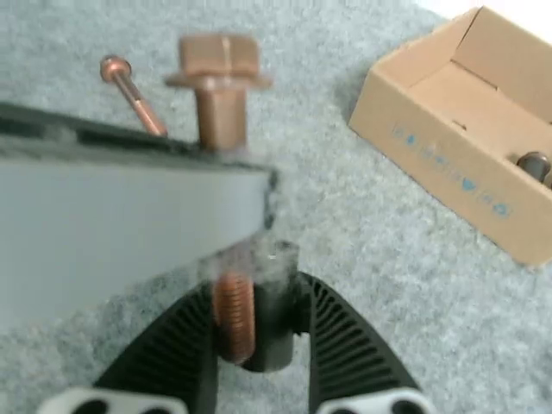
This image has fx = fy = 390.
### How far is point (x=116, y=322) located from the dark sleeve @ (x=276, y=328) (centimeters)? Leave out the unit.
10.5

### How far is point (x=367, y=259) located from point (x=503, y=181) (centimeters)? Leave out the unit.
8.6

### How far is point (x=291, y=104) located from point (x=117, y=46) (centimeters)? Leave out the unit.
13.8

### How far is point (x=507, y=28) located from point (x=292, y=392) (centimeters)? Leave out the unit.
31.4

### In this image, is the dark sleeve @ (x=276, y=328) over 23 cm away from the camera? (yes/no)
no

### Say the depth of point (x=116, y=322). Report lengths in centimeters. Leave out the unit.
18.0

